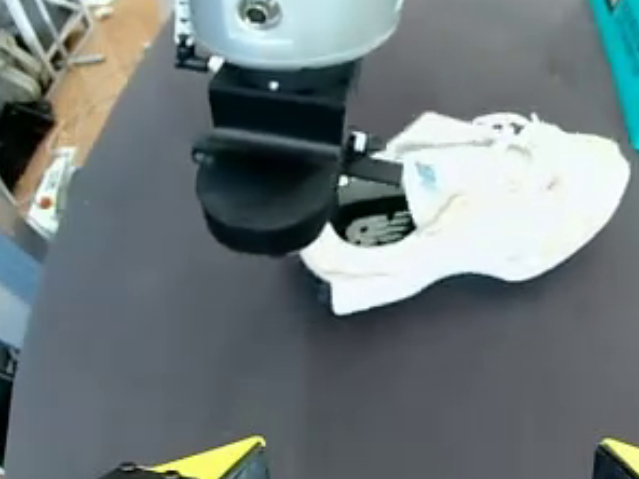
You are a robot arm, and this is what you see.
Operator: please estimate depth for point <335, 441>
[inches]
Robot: 13.2 inches.
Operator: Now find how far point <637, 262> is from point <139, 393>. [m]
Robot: 0.495 metres.
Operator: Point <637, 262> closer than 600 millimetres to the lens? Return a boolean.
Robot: True
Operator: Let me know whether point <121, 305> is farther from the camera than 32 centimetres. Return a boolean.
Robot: True
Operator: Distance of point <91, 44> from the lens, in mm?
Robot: 1880 millimetres.
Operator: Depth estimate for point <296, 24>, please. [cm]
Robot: 15.3 centimetres.
